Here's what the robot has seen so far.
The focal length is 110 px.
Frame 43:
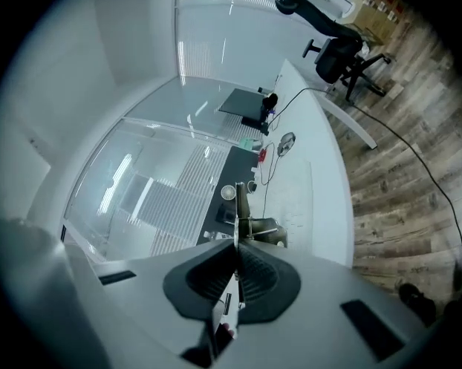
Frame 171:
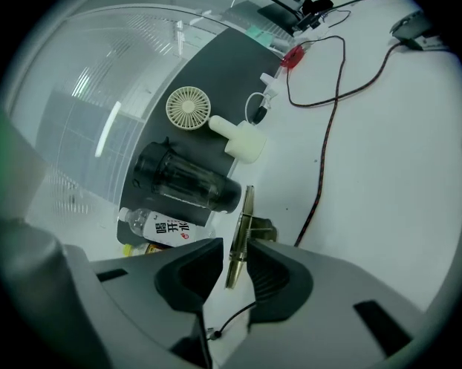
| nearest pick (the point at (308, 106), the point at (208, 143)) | point at (308, 106) |
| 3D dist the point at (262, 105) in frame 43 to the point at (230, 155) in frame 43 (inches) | 27.9 |
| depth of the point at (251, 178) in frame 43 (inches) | 30.2 |
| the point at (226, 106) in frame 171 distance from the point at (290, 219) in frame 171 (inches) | 11.2 |
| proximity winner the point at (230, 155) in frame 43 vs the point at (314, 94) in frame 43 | point at (314, 94) in frame 43 |
